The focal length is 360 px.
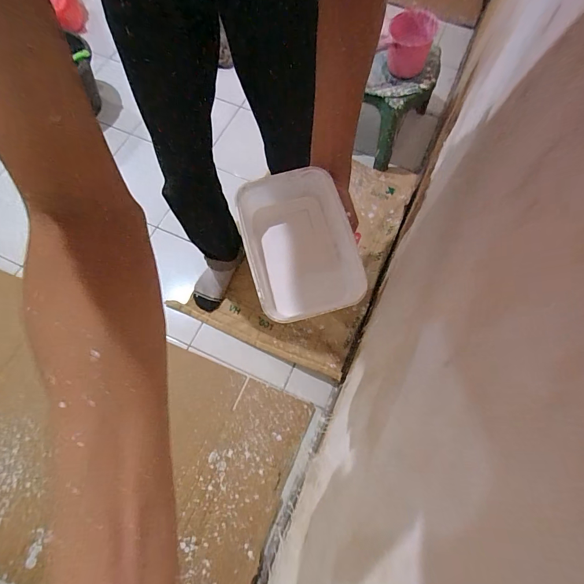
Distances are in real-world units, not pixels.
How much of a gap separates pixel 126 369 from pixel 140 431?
3.6 centimetres

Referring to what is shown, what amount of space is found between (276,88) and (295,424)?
80.3cm

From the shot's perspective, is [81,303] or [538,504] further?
[81,303]

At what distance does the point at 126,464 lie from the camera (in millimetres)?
188

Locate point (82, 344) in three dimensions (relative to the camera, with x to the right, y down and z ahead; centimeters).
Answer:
(-12.2, 3.0, 20.8)

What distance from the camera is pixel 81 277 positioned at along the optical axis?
8.87 inches

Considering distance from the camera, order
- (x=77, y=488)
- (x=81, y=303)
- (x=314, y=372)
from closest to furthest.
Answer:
1. (x=77, y=488)
2. (x=81, y=303)
3. (x=314, y=372)

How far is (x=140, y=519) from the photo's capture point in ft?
0.58

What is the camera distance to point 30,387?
3.283 feet

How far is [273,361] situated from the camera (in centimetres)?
104.8

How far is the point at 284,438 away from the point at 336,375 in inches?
8.60

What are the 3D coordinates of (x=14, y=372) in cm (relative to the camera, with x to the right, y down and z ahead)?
(-80.7, 23.5, 104.4)

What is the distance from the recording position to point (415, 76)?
114.9 centimetres

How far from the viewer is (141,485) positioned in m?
0.19

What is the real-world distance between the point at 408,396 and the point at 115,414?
279 mm

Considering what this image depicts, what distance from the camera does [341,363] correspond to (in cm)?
100.0

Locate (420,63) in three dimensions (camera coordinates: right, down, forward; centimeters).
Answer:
(40.5, -72.4, 113.5)

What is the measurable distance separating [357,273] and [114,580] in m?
0.33

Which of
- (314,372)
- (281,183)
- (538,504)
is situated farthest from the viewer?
(314,372)

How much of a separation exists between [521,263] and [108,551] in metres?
0.30

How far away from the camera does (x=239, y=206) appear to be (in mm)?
419

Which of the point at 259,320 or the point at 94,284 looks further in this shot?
the point at 259,320

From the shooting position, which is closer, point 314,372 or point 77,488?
point 77,488
